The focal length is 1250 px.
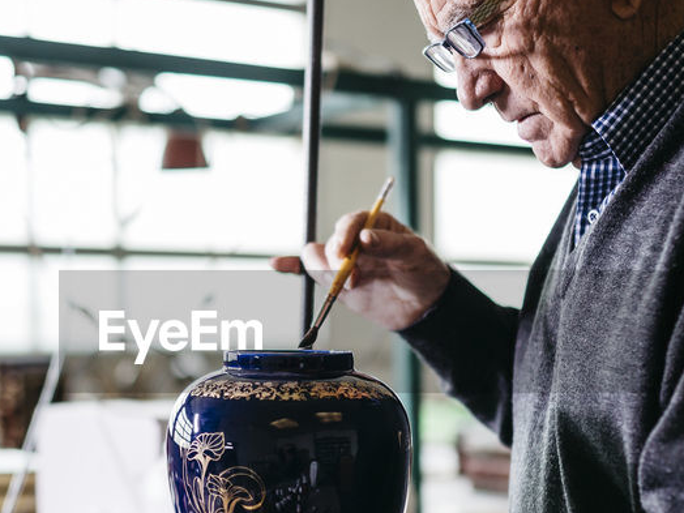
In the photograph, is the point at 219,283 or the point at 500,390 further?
the point at 219,283

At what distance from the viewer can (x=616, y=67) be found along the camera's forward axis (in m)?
1.14

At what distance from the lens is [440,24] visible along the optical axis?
1.21 meters

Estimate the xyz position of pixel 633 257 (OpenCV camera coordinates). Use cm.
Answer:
(25, 0, 107)

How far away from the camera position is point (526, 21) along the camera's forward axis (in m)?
1.14

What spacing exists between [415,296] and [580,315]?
35cm

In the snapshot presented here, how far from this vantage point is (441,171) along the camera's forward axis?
7621mm

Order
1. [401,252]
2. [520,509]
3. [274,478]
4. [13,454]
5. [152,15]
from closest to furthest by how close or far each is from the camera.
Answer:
[274,478] < [520,509] < [401,252] < [13,454] < [152,15]

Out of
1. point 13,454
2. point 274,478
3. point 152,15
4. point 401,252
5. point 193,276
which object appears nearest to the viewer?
point 274,478

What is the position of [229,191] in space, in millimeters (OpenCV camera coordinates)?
(-558, -319, 6197)

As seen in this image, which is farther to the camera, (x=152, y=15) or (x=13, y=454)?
(x=152, y=15)

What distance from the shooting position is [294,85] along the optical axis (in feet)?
6.70

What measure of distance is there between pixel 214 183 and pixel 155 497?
2.37m

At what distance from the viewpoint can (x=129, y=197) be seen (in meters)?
2.93

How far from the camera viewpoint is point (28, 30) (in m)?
6.62

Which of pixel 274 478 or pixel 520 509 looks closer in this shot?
pixel 274 478

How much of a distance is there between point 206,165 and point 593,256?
4.19ft

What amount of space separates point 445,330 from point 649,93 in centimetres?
43

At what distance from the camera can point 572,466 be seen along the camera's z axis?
3.62 feet

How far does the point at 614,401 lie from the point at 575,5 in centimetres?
35

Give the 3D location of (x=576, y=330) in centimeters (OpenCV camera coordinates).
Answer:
(21, 7, 113)

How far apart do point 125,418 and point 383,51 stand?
232 inches

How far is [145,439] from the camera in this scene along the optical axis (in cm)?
219
